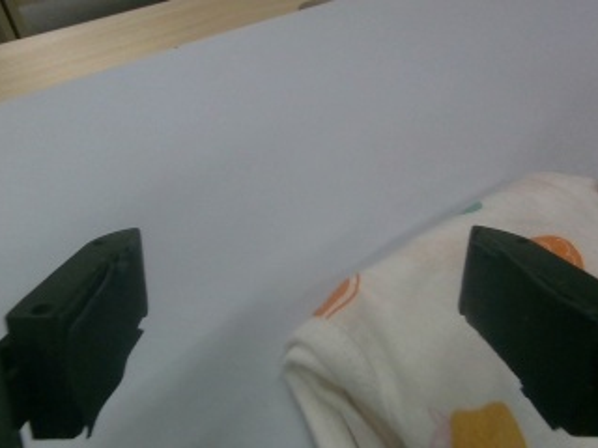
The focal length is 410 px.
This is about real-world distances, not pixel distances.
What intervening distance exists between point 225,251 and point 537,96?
0.737 feet

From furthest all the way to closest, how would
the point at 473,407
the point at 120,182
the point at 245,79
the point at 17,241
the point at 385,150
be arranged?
the point at 245,79 > the point at 385,150 > the point at 120,182 > the point at 17,241 > the point at 473,407

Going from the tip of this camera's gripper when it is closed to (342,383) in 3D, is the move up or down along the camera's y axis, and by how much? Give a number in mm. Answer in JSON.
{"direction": "down", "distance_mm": 42}

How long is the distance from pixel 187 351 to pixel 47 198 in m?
0.09

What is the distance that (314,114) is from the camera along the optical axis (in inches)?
8.79

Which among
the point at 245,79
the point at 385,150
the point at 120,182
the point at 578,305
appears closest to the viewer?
the point at 578,305

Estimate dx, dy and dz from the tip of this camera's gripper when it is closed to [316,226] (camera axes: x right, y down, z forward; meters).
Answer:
(0.008, -0.006, 0.061)

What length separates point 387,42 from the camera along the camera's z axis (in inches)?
11.24

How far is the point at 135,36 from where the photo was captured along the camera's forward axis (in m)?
0.29

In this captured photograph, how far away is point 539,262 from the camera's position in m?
0.08

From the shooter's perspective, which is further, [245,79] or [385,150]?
[245,79]

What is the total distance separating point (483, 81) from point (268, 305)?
21.2 centimetres

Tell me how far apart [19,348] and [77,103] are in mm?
180

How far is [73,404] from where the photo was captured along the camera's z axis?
64mm

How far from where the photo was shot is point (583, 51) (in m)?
0.31

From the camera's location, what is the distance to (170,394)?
0.409ft

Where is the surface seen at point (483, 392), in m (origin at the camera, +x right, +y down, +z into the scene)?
(0.054, 0.050, 0.124)

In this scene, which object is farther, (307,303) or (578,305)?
(307,303)

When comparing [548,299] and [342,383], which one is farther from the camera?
[342,383]

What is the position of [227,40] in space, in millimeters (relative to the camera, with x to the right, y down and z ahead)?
(-47, -120, 260)

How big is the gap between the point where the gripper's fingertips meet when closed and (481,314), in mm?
47

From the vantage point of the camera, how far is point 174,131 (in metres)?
0.20

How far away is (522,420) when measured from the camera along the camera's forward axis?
0.380 feet

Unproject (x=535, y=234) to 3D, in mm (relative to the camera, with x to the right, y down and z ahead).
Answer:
(95, 4, 173)

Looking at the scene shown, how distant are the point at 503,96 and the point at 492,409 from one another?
7.96 inches

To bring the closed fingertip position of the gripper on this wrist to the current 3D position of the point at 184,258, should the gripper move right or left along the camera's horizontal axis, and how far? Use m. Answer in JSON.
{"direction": "left", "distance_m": 0.045}

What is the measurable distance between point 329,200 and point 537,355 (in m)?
0.12
